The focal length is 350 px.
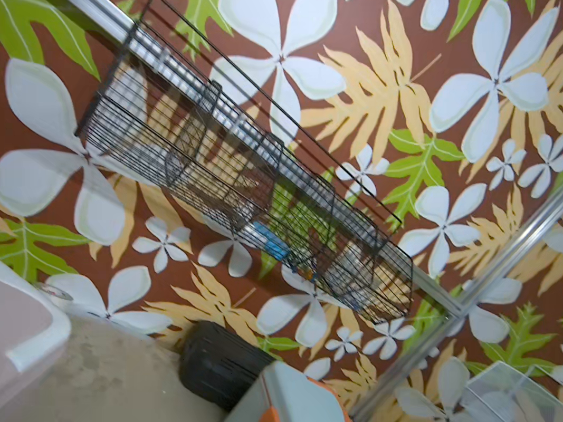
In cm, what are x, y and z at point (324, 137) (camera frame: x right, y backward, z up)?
(7.0, -62.9, 11.5)

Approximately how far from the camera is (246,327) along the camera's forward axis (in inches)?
28.99

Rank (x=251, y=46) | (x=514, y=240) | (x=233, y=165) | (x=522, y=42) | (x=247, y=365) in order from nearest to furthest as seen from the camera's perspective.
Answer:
(x=251, y=46), (x=233, y=165), (x=247, y=365), (x=522, y=42), (x=514, y=240)

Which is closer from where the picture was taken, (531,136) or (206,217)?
(206,217)

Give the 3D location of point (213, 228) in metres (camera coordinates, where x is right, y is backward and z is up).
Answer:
(-0.124, -0.625, -0.031)

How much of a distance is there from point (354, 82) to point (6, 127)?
1.699ft

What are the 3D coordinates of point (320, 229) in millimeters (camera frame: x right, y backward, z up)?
(70, -693, -37)

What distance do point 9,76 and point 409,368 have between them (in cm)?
102.1

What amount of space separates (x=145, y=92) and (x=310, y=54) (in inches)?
9.91

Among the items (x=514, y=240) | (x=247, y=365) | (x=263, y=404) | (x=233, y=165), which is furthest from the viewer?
(x=514, y=240)

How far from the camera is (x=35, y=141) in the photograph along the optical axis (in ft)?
1.574

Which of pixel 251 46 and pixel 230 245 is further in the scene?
pixel 230 245

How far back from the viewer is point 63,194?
516 millimetres

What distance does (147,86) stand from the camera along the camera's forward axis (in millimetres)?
500

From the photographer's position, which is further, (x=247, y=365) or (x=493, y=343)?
(x=493, y=343)

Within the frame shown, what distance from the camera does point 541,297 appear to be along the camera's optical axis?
82.9 centimetres

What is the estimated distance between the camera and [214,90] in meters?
0.505

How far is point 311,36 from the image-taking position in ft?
1.835

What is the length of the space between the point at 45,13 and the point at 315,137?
0.408 metres

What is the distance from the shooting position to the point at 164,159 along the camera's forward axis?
1.727ft

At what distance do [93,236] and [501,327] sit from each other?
2.955 feet

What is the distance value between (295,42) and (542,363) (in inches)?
30.54

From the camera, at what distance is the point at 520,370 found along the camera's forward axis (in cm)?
78.0
